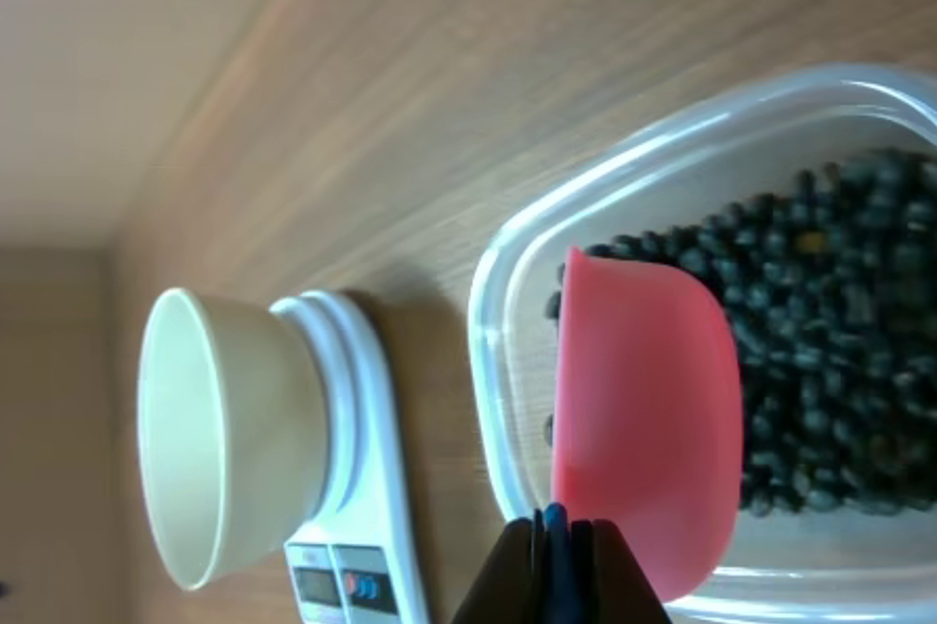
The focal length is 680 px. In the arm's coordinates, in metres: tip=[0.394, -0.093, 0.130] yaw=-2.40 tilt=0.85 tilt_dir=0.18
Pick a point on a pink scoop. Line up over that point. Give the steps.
Pink scoop: pixel (648, 412)
Spot straight below the gripper: (702, 499)
Offset right in the image ≈ -0.008 m
Offset up in the image ≈ 0.015 m
Image right, in the arm's axes = (cos(yaw), sin(yaw)) = (cos(-2.40), sin(-2.40)) = (-0.737, -0.675)
Image up, in the arm's axes = (-sin(yaw), cos(yaw)) = (0.675, -0.737)
Move = offset right × image right + offset up × image up = -0.008 × (-0.737, -0.675) + 0.015 × (0.675, -0.737) = (0.016, -0.006) m
Target = tip + move = (0.394, -0.093) + (0.016, -0.006) = (0.410, -0.099) m
Length of the move = √(0.016² + (-0.006)²) = 0.017 m
Lined up to begin with (within 0.02 m)? 0.017 < 0.02, so yes
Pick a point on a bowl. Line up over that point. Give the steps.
Bowl: pixel (835, 570)
Spot straight below the gripper: (702, 499)
Offset right in the image ≈ -0.020 m (as if seen from straight overhead; perspective puts the point's pixel right of the landing spot)
Offset up in the image ≈ -0.050 m
Image right, in the arm's axes = (cos(yaw), sin(yaw)) = (cos(-2.40), sin(-2.40)) = (-0.737, -0.675)
Image up, in the arm's axes = (-sin(yaw), cos(yaw)) = (0.675, -0.737)
Move = offset right × image right + offset up × image up = -0.020 × (-0.737, -0.675) + (-0.050) × (0.675, -0.737) = (-0.019, 0.050) m
Target = tip + move = (0.394, -0.093) + (-0.019, 0.050) = (0.375, -0.043) m
Length of the move = √((-0.019)² + 0.050²) = 0.053 m
Lined up to begin with (within 0.02 m)? 0.053 ≥ 0.02, so no
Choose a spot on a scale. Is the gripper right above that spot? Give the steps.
Scale: pixel (349, 549)
Spot straight below the gripper: (702, 499)
Offset right in the image ≈ -0.308 m
Offset up in the image ≈ -0.118 m
Image right, in the arm's axes = (cos(yaw), sin(yaw)) = (cos(-2.40), sin(-2.40)) = (-0.737, -0.675)
Image up, in the arm's axes = (-sin(yaw), cos(yaw)) = (0.675, -0.737)
Move = offset right × image right + offset up × image up = -0.308 × (-0.737, -0.675) + (-0.118) × (0.675, -0.737) = (0.147, 0.295) m
Target = tip + move = (0.394, -0.093) + (0.147, 0.295) = (0.541, 0.202) m
Length of the move = √(0.147² + 0.295²) = 0.330 m
Lined up (within 0.02 m)? 0.330 ≥ 0.02, so no
